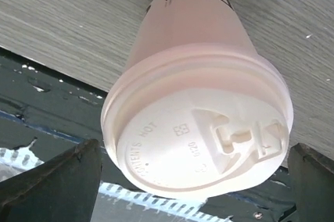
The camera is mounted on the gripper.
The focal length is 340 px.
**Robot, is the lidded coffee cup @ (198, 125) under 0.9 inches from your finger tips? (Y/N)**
Y

